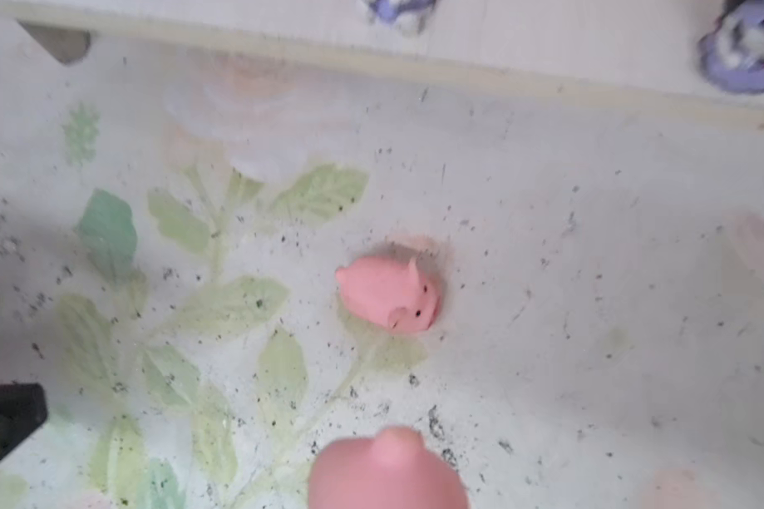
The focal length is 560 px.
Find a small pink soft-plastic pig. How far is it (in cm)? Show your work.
Pixel: (388, 293)
Endpoints: (339, 290), (439, 299)
Size in pixels = sqrt((439 - 339)^2 + (299 - 290)^2) = 100 px
Real size: about 4.6 cm
Depth = focal length * real size / size in pixels = 560 * 4.6 / 100 = 25.8 cm
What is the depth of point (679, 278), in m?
0.27
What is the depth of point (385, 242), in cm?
28.8
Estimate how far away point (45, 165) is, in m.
0.31
